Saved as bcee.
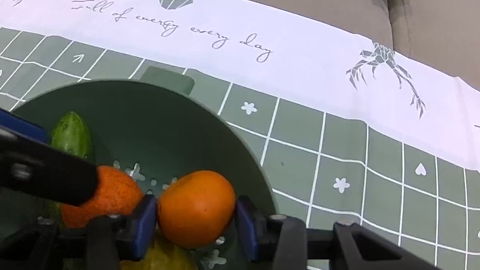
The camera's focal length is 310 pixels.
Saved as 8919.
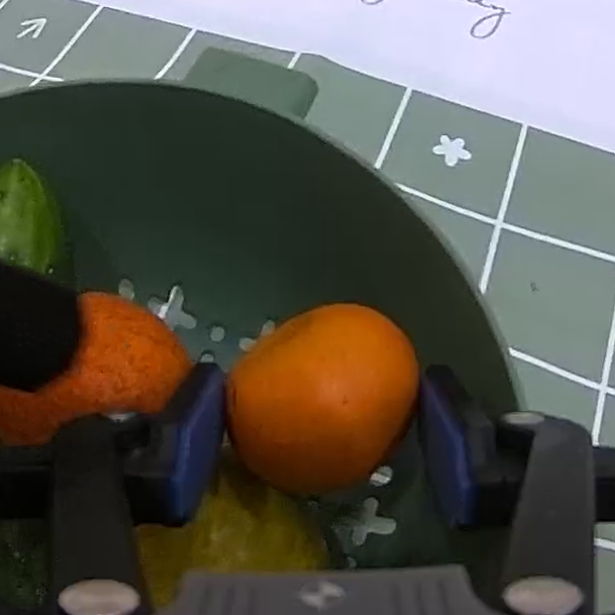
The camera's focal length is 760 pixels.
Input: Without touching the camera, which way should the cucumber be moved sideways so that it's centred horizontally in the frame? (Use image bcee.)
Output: right
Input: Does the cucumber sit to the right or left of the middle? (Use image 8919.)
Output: left
